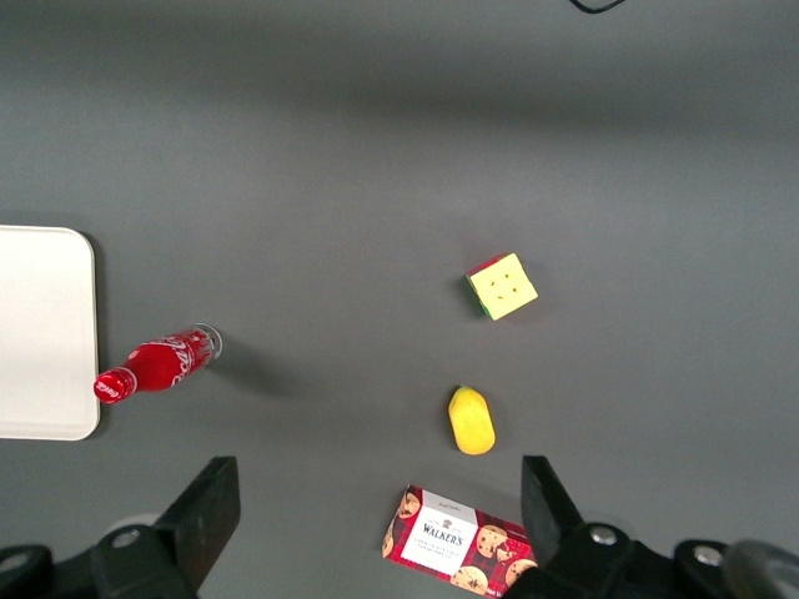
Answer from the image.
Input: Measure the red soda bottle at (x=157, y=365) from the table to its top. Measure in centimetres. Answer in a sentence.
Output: The red soda bottle at (x=157, y=365) rises 18.2 centimeters from the table.
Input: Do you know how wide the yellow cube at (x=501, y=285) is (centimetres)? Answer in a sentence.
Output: From the image, the width of the yellow cube at (x=501, y=285) is estimated at 5.9 centimeters.
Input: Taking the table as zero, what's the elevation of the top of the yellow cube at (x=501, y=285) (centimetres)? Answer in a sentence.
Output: The top of the yellow cube at (x=501, y=285) is 5.1 centimeters above the table.
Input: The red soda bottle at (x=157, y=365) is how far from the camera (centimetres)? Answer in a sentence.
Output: The red soda bottle at (x=157, y=365) has a depth from the camera of 47.7 centimeters.
